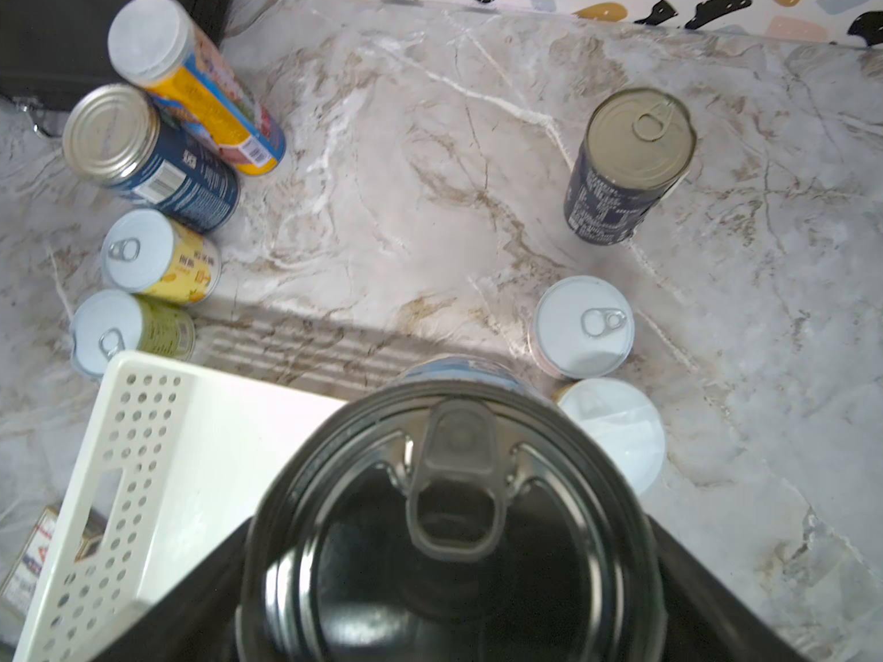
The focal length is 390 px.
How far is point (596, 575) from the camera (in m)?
0.076
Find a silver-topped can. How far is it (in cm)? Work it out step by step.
Position in the image: (637, 149)
Endpoints: (579, 149), (675, 185)
Size in the image = √((675 − 579)² + (185 − 149)²) = 103 px
True size ≈ 6.9 cm
Distance from the camera = focal length × true size / size in the image = 390 × 6.9 / 103 = 26.1 cm
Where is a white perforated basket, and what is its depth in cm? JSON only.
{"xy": [193, 434], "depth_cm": 37.8}
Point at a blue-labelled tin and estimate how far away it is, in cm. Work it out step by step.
Position in the image: (133, 152)
Endpoints: (132, 200), (172, 121)
Size in the image = √((172 − 132)² + (200 − 121)²) = 89 px
True size ≈ 7.3 cm
Distance from the camera = focal length × true size / size in the image = 390 × 7.3 / 89 = 32.0 cm
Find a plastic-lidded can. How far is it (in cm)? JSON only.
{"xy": [163, 54], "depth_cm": 28.8}
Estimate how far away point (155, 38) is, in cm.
29.0
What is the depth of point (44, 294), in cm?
43.3
